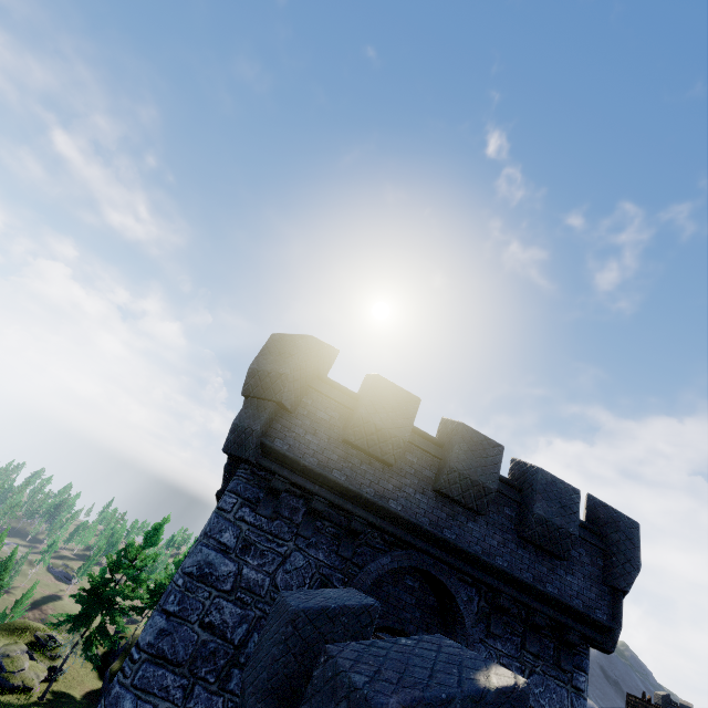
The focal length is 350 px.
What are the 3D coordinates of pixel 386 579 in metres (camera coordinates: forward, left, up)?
(8.88, -0.82, -5.65)

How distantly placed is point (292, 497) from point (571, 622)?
7370mm

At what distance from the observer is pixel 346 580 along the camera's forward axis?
766cm

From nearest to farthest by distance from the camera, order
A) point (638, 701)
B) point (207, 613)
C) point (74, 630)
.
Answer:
point (207, 613) < point (638, 701) < point (74, 630)

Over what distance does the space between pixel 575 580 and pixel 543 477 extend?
2577mm

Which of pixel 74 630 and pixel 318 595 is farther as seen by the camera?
pixel 74 630

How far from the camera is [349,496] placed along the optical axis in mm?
7977

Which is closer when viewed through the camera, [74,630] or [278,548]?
[278,548]

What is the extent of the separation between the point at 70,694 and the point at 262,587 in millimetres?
34599

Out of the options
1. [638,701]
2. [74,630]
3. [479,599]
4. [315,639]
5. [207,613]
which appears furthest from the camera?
[74,630]

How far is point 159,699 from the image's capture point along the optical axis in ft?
19.7

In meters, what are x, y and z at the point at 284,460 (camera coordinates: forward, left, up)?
(7.81, 1.53, -2.36)

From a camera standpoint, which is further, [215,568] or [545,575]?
[545,575]

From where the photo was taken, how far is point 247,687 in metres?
4.93

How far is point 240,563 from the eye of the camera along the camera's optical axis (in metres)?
7.16

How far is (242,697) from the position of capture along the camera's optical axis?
16.6ft

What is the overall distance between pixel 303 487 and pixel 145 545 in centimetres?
2903

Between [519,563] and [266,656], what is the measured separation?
647 centimetres

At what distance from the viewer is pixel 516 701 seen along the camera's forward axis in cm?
265

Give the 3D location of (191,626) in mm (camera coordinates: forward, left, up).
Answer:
(6531, 2990, -5031)

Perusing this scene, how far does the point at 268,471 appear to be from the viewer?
7852 mm

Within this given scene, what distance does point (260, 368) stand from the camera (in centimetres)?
851

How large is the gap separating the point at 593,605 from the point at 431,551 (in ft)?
15.0
